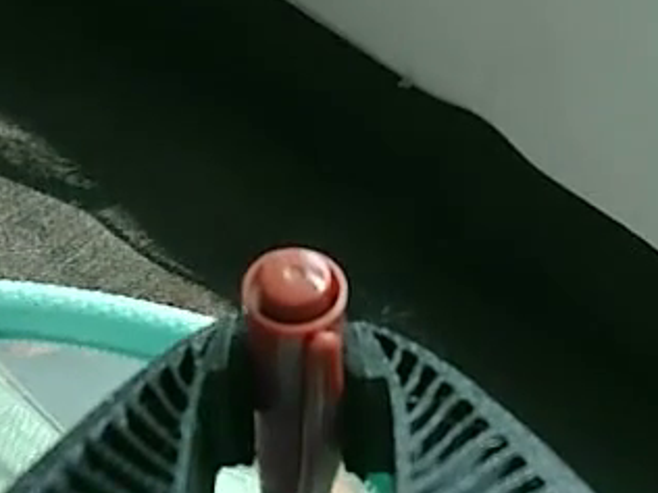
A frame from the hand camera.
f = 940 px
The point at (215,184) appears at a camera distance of 509 millimeters.
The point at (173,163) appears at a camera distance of 513 millimeters.
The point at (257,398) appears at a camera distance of 129 millimeters.
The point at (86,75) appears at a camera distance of 546 millimeters.
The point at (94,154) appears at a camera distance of 510 millimeters.
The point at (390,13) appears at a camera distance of 568 millimeters.
